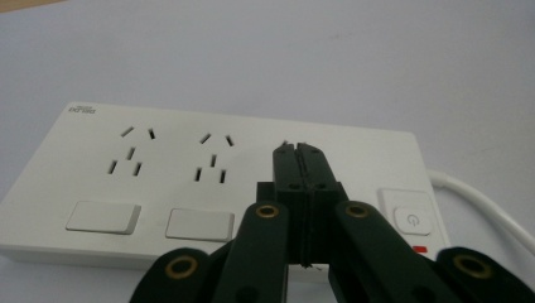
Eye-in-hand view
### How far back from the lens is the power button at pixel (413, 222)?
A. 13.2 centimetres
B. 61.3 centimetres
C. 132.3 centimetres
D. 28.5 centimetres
A

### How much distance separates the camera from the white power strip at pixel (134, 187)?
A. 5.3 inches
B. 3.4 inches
A

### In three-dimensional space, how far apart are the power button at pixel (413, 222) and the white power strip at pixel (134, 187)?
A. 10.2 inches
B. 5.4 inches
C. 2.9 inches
B

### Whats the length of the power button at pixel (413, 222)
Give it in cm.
1.8 centimetres

